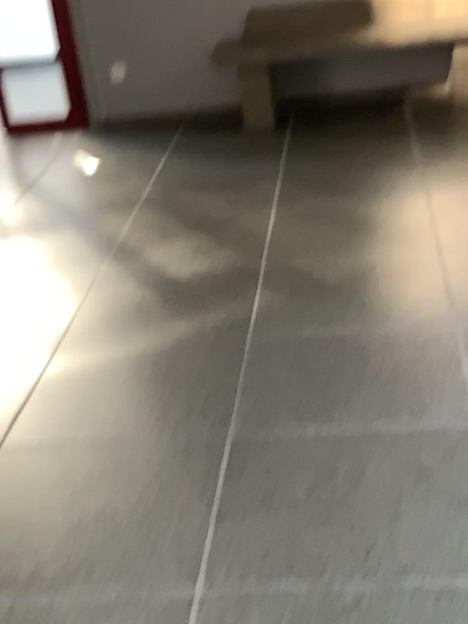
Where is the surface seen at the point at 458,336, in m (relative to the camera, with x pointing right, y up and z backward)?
(0.73, -0.08, -3.22)

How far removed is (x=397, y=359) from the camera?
312 centimetres

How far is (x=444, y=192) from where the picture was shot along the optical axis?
4631 mm

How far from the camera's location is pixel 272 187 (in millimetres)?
5053

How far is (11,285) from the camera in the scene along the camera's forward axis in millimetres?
4172

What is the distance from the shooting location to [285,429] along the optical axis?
2.80 meters

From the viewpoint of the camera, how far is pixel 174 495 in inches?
101

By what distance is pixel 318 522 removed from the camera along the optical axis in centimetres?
237

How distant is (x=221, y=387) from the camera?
3.09 metres

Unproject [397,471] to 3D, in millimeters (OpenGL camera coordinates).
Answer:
(424, -411, -2532)

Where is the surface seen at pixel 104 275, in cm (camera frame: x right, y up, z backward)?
(-54, 15, -416)

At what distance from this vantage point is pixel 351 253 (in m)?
4.06
